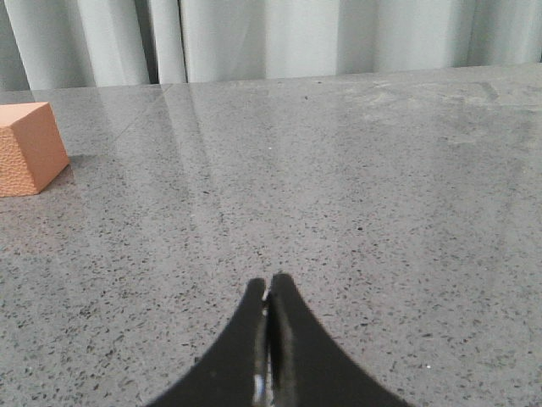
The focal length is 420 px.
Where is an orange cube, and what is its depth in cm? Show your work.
Location: (29, 147)
Opposite edges: (34, 103), (34, 194)
Apparent size = 194 - 103 = 91 px
Actual size ≈ 7.9 cm
Distance from the camera = focal length · actual size / apparent size = 420 · 7.9 / 91 = 36.5 cm
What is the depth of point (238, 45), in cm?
63.0
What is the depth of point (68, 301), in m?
0.232
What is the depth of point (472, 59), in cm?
64.6
